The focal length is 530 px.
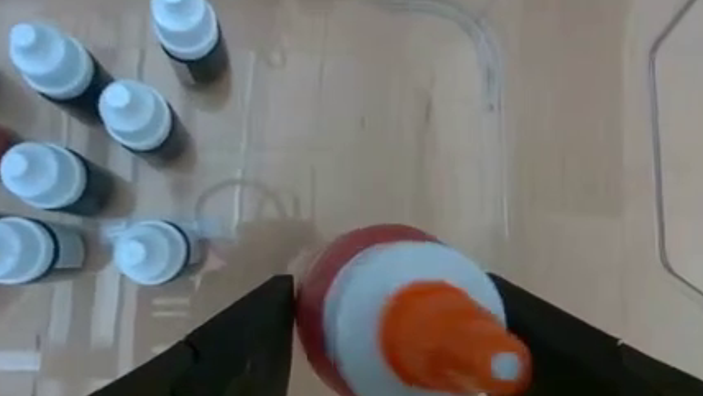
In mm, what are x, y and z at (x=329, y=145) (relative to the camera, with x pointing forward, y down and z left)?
(186, -18, 8)

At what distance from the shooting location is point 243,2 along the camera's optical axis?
0.618 ft

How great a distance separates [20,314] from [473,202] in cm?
15.4

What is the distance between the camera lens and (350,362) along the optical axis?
0.081 m

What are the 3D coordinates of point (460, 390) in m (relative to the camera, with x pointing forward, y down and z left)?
(0.071, 0.026, -0.014)

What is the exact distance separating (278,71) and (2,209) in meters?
0.101

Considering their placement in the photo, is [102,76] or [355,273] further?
[102,76]

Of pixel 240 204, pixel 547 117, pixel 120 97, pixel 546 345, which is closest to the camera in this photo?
pixel 546 345

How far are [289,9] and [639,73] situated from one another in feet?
0.445

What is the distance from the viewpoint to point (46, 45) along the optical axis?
0.134 m

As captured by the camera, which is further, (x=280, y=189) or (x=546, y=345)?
(x=280, y=189)

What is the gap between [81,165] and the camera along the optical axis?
137 millimetres

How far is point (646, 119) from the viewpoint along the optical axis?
20.5 cm

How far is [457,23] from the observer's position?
19.9 cm

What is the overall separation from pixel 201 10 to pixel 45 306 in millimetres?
105

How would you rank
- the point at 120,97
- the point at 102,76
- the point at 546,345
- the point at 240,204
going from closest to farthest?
1. the point at 546,345
2. the point at 120,97
3. the point at 102,76
4. the point at 240,204

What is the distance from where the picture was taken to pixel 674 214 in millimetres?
201

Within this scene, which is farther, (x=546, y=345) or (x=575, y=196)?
(x=575, y=196)

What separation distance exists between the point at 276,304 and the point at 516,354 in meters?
0.040

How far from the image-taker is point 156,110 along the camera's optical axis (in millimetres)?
136

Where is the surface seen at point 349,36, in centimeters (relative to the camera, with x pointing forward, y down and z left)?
(19.2, -5.8, 0.1)

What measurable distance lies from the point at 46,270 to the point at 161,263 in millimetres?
33

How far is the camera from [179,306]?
6.73 inches
